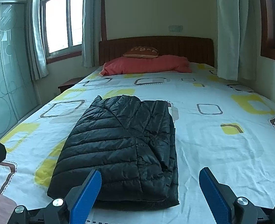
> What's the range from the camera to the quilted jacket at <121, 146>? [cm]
About 28.2 cm
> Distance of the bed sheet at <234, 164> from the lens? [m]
About 0.325 m
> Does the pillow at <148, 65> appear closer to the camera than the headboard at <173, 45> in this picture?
Yes
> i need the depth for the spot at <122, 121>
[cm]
About 36.1 cm
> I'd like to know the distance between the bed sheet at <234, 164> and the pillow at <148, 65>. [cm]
About 125.6 cm
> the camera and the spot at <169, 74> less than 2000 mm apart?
Yes
